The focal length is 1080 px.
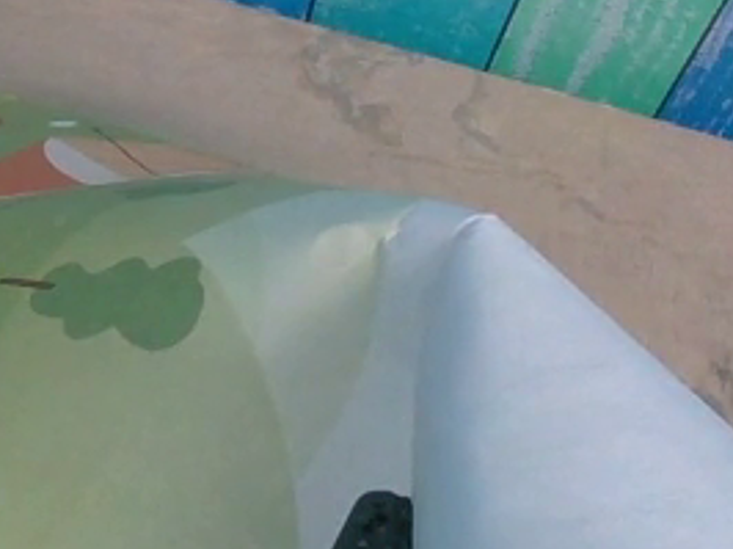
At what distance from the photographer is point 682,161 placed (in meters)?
0.53

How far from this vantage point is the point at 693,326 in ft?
1.51

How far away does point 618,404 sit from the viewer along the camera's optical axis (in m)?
0.10

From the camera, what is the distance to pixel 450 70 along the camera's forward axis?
1.706 ft

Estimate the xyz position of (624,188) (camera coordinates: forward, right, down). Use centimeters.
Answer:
(50.2, 12.2, -4.1)

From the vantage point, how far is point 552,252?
465 mm

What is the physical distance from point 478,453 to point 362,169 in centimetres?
37.9

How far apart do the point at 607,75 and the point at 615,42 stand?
22 mm

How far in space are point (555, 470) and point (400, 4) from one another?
45.9cm

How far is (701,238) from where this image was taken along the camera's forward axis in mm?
496

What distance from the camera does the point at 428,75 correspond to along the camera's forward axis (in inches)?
20.20

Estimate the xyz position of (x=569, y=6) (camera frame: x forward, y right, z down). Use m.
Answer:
(0.515, 0.100, -0.131)

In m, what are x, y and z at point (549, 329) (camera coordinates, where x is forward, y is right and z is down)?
(0.105, 0.018, 0.005)

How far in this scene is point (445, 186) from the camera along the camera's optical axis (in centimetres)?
47.3

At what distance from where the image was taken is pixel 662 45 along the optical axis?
0.53m
